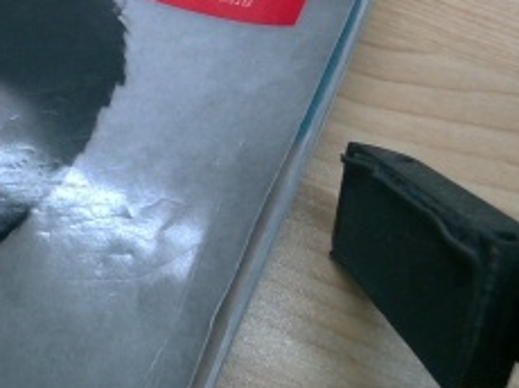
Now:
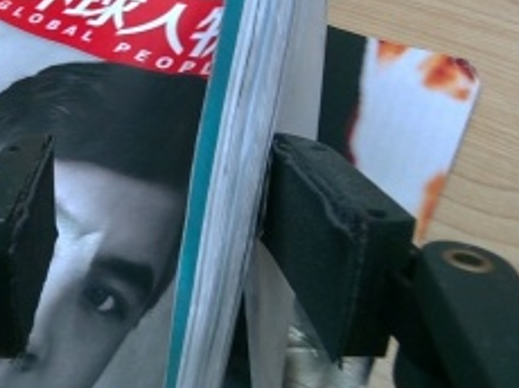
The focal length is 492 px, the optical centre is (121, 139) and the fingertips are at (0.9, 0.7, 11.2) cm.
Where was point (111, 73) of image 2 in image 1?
out of view
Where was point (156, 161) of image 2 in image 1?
[2, 52]
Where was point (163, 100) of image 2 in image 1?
out of view
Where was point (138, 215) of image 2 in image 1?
out of view
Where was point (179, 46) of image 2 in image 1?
out of view
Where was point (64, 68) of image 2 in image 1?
out of view
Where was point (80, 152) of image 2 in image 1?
out of view
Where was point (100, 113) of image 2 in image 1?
out of view
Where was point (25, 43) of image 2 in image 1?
out of view
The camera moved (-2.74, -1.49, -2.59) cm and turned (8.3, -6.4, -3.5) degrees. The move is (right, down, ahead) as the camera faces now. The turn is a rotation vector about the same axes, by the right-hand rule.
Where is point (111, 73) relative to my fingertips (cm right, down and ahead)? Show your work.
In image 1: out of view, so can't triangulate
Depth ≈ 18.7 cm
Right of the camera = (x − centre x) × depth ÷ focal length = (111 − 121) × 18.7 ÷ 492 = -0.4 cm
Down from the camera = (y − centre y) × depth ÷ focal length = (73 − 139) × 18.7 ÷ 492 = -2.5 cm
From the fingertips = (right, down, depth) − fingertips = (-0.4, -2.5, 18.7) − (0.9, 0.7, 11.2) = (-1.3, -3.2, 7.5) cm
Between the fingers? no
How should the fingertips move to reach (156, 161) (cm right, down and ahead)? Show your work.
In image 1: (2, 52)
Lens distortion: small
With the camera's turn undone = (2, 52) rotated by (-8.3, 6.4, 3.5) degrees = (63, 120)
Shift in x = 63 − 156 = -93 px
Pixels from centre = 63 − 121 = -58 px
Depth = (focal length × move right − pixels from centre × move ahead) ÷ shift = (492 × (-2.74) − (-58) × (-2.59)) ÷ (-93) = (-1348.08 − 150.22) ÷ (-93) = -1498.3 ÷ (-93) = 16.1 cm
Right of the camera = (x − centre x) × depth ÷ focal length = (156 − 121) × 16.1 ÷ 492 = 1.1 cm
Down from the camera = (y − centre y) × depth ÷ focal length = (161 − 139) × 16.1 ÷ 492 = 0.7 cm
From the fingertips = (right, down, depth) − fingertips = (1.1, 0.7, 16.1) − (0.9, 0.7, 11.2) = (0.2, 0.0, 4.9) cm
Between the fingers? no
